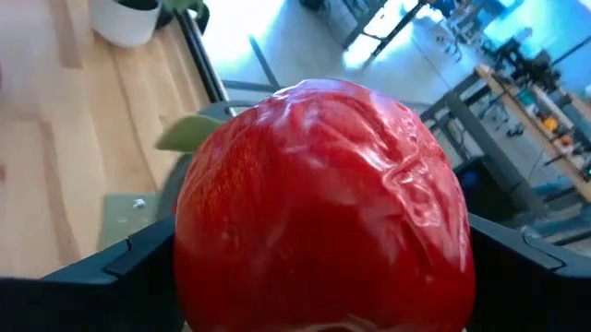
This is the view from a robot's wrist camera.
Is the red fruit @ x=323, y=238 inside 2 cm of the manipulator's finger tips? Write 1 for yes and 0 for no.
0
